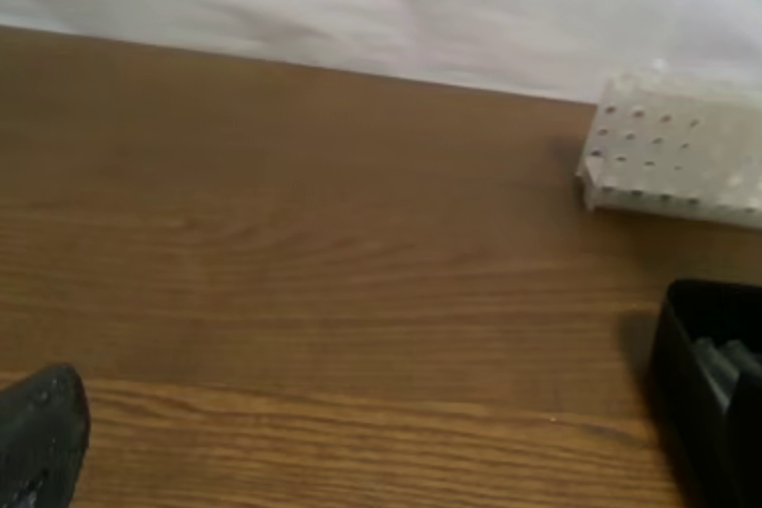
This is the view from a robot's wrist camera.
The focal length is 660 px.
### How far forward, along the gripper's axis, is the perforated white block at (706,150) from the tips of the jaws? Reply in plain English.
The forward offset of the perforated white block at (706,150) from the gripper's fingertips along the gripper's pointing direction is 362 mm.

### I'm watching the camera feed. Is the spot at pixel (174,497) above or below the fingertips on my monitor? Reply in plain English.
In the frame, the spot at pixel (174,497) is below the fingertips.

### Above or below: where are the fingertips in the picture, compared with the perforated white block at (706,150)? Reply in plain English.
In the picture, the fingertips are below the perforated white block at (706,150).

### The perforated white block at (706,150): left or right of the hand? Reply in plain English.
To bring the tool in line with the perforated white block at (706,150), nudge it right.

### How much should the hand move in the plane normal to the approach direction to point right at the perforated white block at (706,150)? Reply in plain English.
Aligning the claw with the perforated white block at (706,150) in the end effector's frame takes 208 mm right and 124 mm down.

